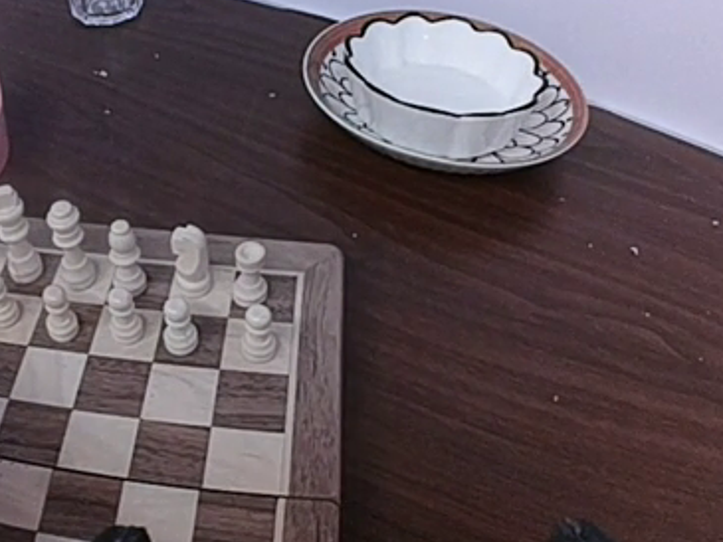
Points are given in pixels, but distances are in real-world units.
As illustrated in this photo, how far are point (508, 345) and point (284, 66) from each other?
0.30m

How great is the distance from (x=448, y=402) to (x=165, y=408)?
0.13 meters

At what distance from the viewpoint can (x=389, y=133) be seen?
0.42m

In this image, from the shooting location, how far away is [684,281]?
39.8 cm

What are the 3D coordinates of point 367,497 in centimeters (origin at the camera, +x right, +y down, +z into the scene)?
(0.3, 10.0, 28.5)

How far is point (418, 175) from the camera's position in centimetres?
44.1

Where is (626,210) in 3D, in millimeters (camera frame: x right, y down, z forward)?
(184, -39, 441)

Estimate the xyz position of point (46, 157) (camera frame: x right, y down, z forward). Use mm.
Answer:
(-211, -73, 412)

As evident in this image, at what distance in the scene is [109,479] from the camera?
24.9 cm

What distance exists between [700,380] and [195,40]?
46.2cm

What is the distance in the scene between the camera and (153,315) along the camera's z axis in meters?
0.31

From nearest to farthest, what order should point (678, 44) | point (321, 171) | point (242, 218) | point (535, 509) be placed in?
point (535, 509)
point (242, 218)
point (321, 171)
point (678, 44)

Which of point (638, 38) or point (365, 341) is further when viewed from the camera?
point (638, 38)

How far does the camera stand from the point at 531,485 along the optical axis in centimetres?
29.6

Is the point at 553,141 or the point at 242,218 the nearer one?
the point at 242,218

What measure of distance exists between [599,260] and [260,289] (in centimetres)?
21.6

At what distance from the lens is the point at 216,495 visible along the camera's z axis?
0.25 m

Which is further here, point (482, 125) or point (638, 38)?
point (638, 38)

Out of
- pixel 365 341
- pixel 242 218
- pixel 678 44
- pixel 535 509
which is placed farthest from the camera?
pixel 678 44

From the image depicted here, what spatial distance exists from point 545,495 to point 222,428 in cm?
14.9

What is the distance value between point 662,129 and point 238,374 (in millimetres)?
436

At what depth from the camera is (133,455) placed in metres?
0.26

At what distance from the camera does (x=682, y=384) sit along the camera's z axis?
0.34m
